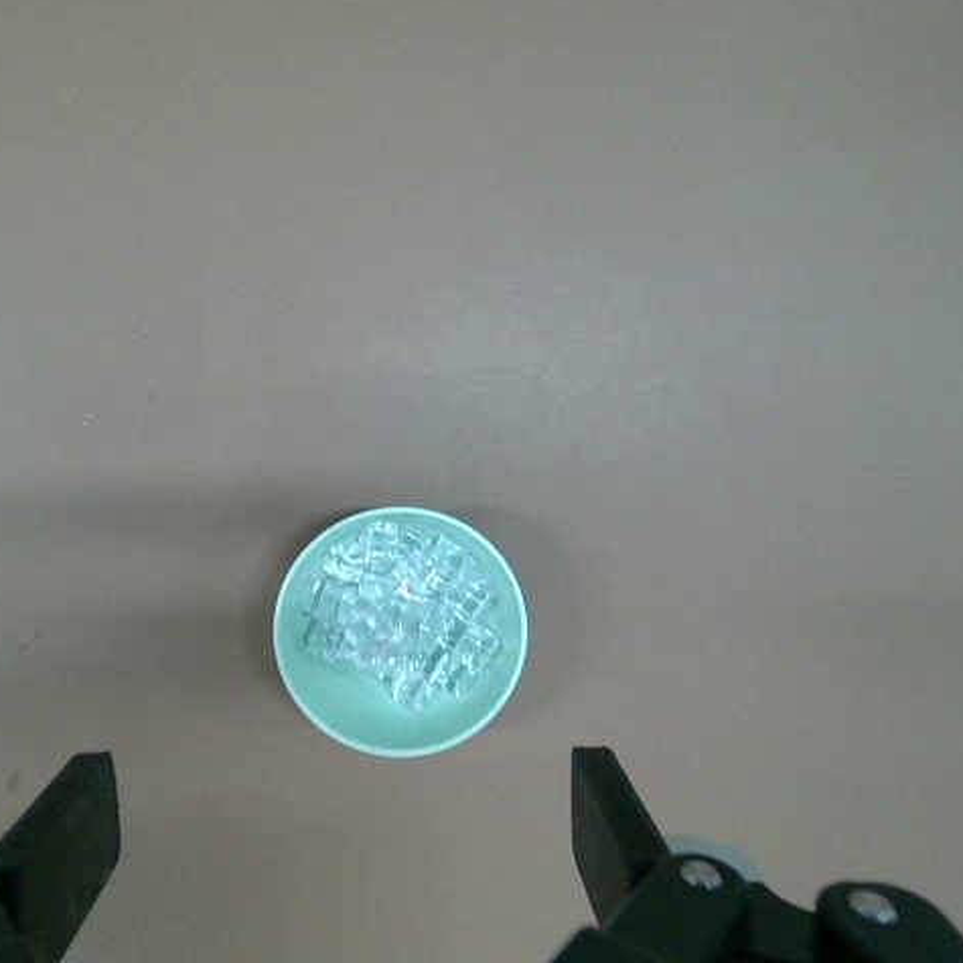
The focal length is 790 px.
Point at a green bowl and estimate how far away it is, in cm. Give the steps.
Location: (339, 698)
Endpoints: (274, 632), (526, 632)
Span in pixels = 526 - 274 = 252 px
Physical span: about 13.5 cm
Depth = focal length * physical span / span in pixels = 790 * 13.5 / 252 = 42.3 cm
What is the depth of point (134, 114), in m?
0.448
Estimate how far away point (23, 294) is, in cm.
45.5
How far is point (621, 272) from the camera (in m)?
0.452
